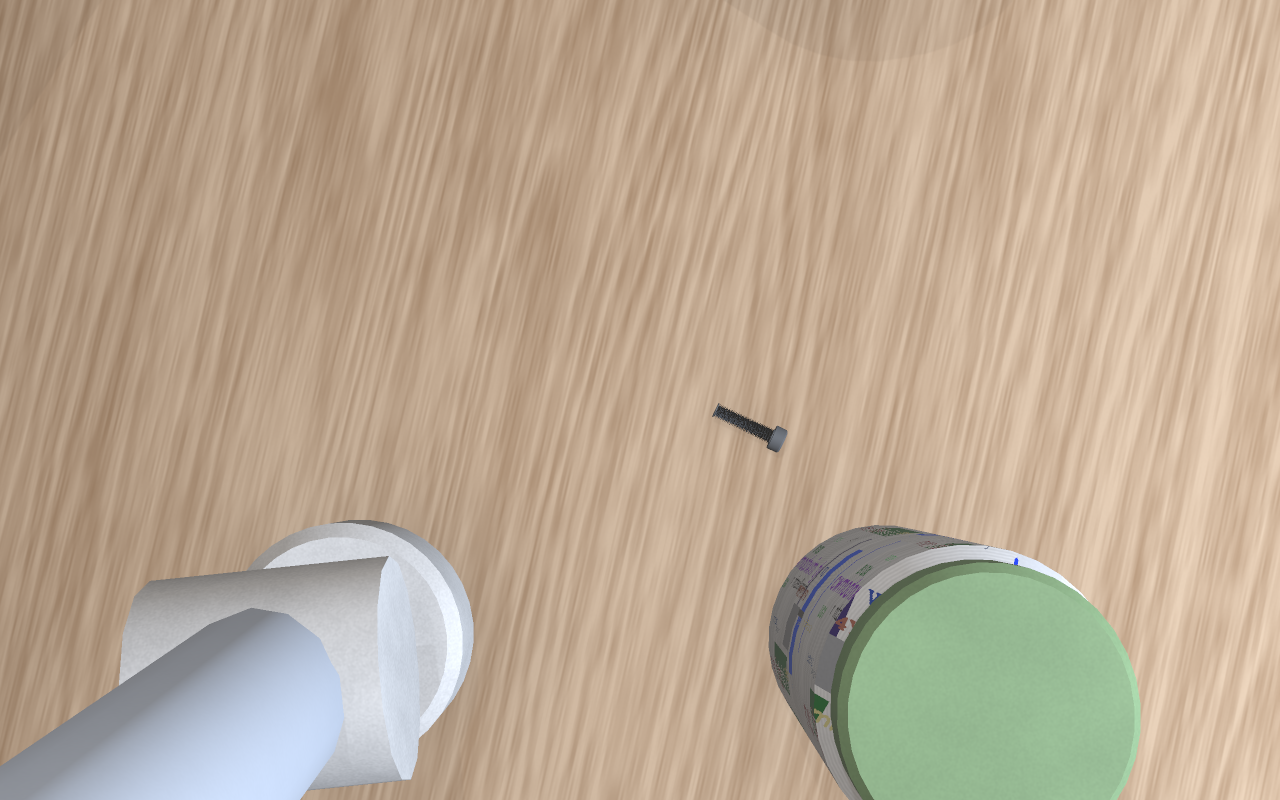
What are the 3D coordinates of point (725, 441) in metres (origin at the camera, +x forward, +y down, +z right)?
(0.457, 0.013, 0.027)

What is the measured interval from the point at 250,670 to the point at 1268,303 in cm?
33.5

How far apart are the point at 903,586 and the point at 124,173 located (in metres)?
0.29

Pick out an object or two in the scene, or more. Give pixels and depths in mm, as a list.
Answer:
- bolt [753,427]: 451 mm

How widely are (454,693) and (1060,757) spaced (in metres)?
0.19

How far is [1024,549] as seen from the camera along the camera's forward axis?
1.492ft

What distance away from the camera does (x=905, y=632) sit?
30.9cm

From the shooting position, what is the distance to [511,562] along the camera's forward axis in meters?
0.46

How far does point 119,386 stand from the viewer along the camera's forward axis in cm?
45.8

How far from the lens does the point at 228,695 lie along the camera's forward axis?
0.27m

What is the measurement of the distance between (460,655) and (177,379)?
0.13 meters

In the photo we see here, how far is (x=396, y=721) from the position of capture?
0.34 m

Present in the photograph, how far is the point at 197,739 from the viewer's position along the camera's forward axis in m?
0.24

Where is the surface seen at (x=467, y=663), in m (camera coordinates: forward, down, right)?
(0.442, 0.080, -0.052)

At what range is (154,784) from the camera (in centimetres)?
21.8

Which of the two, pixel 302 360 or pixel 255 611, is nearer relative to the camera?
pixel 255 611

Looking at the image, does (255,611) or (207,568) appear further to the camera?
(207,568)

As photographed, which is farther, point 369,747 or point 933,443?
point 933,443
